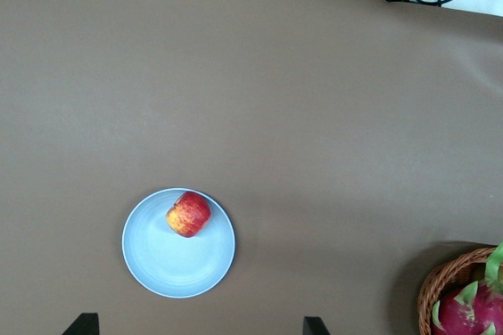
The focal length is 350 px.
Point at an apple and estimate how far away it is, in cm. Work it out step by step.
Position in the image: (188, 214)
Endpoints: (173, 230), (204, 199)
Apparent size = sqrt((204 - 173)^2 + (230 - 199)^2) = 44 px
Actual size: about 7.2 cm
Distance from the camera = focal length * actual size / apparent size = 350 * 7.2 / 44 = 57.3 cm
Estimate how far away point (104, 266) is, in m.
0.64
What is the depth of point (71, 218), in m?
0.63
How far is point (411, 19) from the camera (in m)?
0.60
